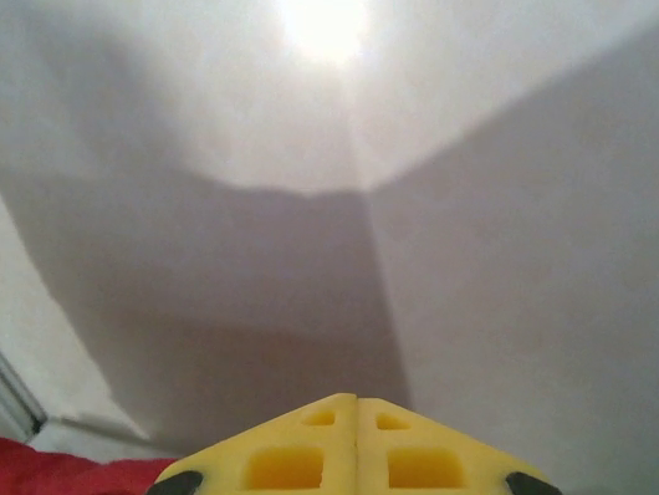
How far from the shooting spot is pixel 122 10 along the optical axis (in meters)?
0.33

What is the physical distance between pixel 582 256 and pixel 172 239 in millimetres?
343

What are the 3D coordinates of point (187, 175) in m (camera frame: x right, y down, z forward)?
(-0.115, -0.058, 0.402)

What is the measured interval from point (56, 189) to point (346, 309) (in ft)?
0.99

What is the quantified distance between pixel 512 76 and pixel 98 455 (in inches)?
30.56

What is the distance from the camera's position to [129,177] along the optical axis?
427mm

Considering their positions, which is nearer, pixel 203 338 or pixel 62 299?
pixel 203 338

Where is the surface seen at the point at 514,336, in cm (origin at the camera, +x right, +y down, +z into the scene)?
(14.5, 7.0, 37.9)

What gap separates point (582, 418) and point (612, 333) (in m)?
0.10

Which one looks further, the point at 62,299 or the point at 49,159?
the point at 62,299

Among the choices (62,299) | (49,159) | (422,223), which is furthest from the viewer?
(62,299)

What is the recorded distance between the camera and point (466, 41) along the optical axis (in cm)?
26.4

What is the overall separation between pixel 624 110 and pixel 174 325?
0.46 meters

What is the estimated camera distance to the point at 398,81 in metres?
0.29

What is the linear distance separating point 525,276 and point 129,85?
1.058 feet

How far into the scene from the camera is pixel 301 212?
381 millimetres

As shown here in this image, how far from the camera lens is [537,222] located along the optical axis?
31.5 centimetres

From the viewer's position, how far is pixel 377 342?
17.26 inches

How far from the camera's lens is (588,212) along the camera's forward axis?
0.30 m

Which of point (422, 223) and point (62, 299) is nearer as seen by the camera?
point (422, 223)

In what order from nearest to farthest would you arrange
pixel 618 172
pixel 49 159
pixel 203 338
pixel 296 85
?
pixel 618 172 < pixel 296 85 < pixel 49 159 < pixel 203 338

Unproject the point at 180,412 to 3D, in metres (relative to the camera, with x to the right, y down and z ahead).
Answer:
(-0.195, 0.217, 0.659)

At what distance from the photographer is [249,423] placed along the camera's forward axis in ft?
2.00
